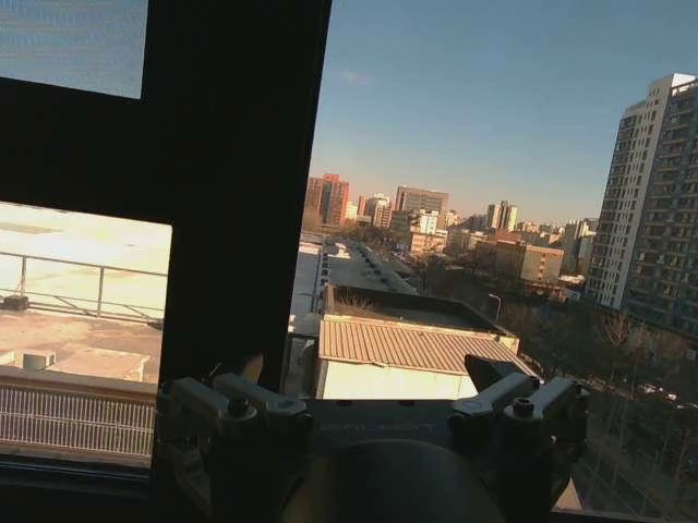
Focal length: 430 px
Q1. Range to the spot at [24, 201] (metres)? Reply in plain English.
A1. In camera coordinates, the spot at [24, 201] has a depth of 0.424 m.

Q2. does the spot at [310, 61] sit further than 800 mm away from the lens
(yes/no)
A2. no

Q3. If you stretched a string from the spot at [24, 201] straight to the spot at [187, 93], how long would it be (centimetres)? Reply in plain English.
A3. Taking depth into account, the spot at [24, 201] and the spot at [187, 93] are 19.9 cm apart.

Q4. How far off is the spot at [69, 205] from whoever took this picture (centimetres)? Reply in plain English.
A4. The spot at [69, 205] appears at a camera distance of 42.8 cm.

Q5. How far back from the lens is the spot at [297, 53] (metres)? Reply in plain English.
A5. The spot at [297, 53] sits 0.398 m from the camera.

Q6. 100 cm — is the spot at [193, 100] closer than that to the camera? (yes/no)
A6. yes

